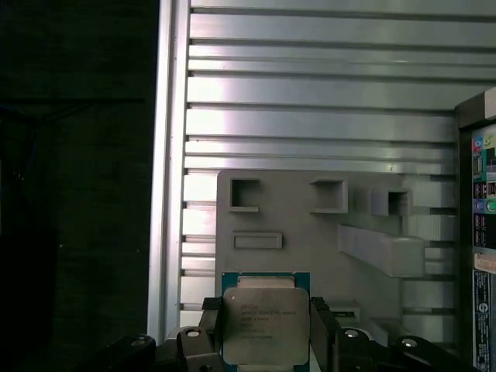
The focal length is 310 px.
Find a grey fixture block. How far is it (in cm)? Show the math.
Location: (398, 256)
Edges: (378, 268), (384, 233)
Size in pixels = sqrt((384 - 378)^2 + (268 - 233)^2) = 36 px
Actual size: about 2.7 cm
Depth = focal length * actual size / size in pixels = 310 * 2.7 / 36 = 23.2 cm
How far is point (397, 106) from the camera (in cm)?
37.0
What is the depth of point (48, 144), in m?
1.200
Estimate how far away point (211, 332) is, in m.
0.116
